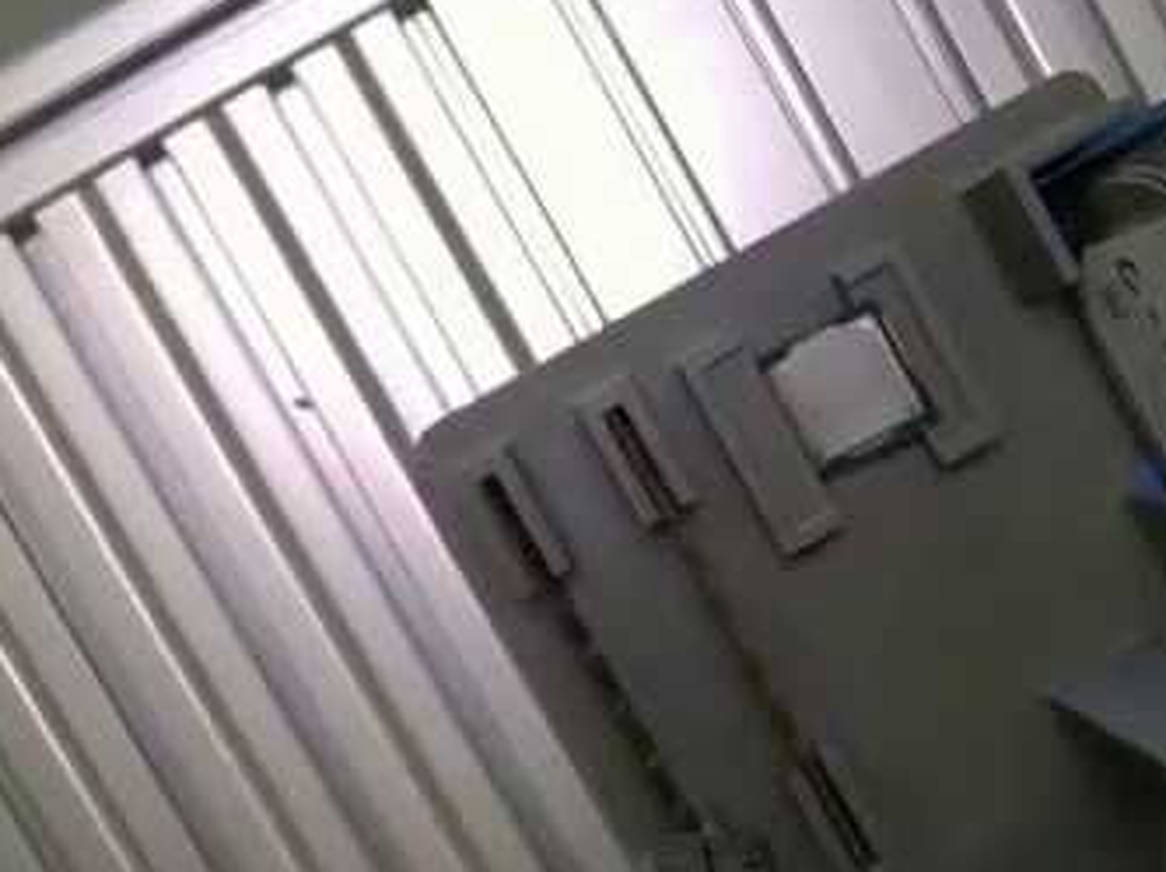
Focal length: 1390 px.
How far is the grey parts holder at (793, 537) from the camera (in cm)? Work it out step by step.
Real span ≈ 16.9 cm
Opposite edges: (582, 765), (1137, 458)
Apparent span = √((1137 - 582)² + (765 - 458)²) = 634 px
Distance = focal length · real span / apparent span = 1390 · 16.9 / 634 = 37.1 cm
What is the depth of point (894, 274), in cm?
35.6
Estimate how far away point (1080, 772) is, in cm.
37.1
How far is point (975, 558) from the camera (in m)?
0.37
